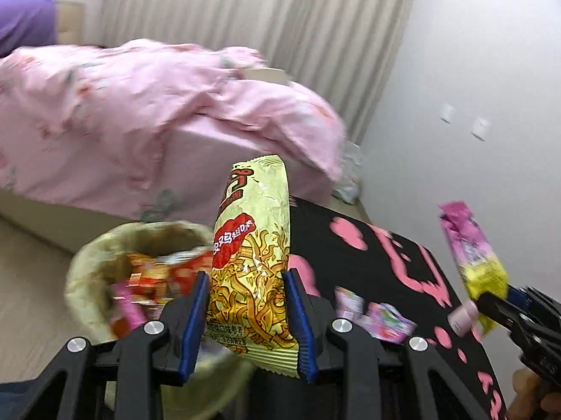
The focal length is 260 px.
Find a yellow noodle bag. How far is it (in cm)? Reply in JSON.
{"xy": [247, 309], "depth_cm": 10.0}
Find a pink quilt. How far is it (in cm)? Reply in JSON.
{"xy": [89, 128], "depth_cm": 43.2}
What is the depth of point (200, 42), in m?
1.891
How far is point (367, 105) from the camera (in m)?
2.010
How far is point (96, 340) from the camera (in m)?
0.199
